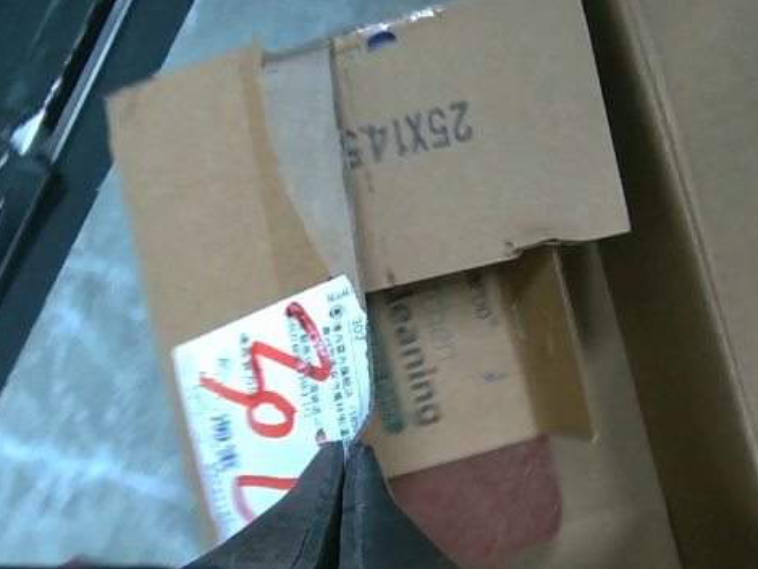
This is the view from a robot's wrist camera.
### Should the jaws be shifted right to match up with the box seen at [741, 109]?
Yep.

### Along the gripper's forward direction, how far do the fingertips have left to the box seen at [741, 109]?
The gripper's remaining advance to be level with the box seen at [741, 109] is 78 mm.

